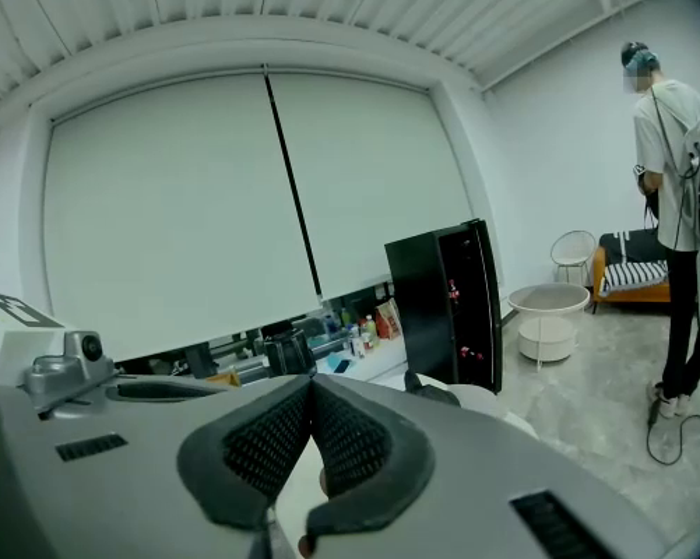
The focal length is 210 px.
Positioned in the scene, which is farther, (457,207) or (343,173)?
(457,207)

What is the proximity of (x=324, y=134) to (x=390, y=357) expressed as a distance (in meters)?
1.570

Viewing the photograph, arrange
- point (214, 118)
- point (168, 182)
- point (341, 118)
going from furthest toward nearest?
point (341, 118) > point (214, 118) > point (168, 182)

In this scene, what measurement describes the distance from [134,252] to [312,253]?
1.064 metres

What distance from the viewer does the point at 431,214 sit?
1.745 m

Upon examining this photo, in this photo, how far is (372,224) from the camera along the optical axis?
147.6 centimetres

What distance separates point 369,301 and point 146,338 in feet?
5.490

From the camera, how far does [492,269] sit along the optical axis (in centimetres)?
107.6

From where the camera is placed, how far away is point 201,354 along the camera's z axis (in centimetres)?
104.8

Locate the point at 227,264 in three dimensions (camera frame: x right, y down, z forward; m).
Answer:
(-0.688, -0.079, 1.061)

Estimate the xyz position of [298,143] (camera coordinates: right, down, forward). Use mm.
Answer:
(-325, -920, 1236)

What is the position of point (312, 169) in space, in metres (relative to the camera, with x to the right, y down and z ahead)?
(-0.235, -0.727, 1.280)

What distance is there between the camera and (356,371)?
119.5cm

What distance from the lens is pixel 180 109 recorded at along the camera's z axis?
873 mm

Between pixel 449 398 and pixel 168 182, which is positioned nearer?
pixel 449 398

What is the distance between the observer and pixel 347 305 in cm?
183.2

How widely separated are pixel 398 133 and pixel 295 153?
994 millimetres

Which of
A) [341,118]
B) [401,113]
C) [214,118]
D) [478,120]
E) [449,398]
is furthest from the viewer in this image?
[478,120]

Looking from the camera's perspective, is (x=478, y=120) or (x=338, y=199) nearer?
(x=338, y=199)

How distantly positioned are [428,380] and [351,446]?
3.026ft

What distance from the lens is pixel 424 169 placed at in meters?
1.736

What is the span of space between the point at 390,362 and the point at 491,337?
615 mm

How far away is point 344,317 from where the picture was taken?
1790mm
